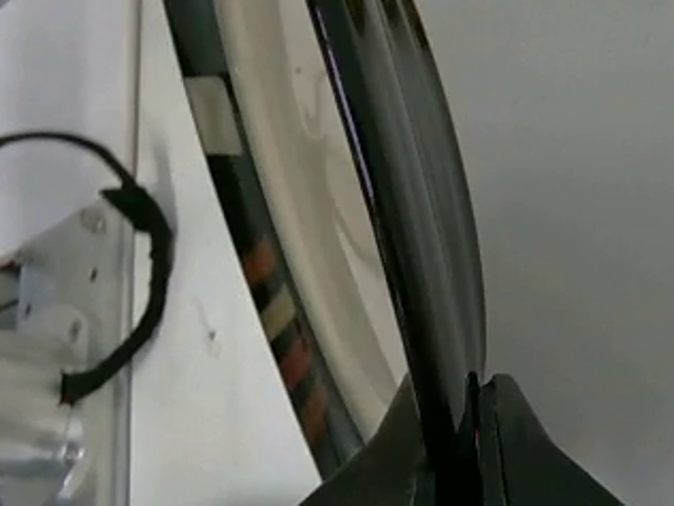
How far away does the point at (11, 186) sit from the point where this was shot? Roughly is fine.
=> The depth is 541 millimetres.
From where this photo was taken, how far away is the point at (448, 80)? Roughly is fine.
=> Estimated at 317 millimetres.
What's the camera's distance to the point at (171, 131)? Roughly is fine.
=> 445 millimetres from the camera.
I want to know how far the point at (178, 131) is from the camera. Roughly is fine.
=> 441 millimetres, roughly.
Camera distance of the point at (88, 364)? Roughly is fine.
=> It's about 419 millimetres away.
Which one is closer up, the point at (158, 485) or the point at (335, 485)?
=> The point at (335, 485) is nearer.
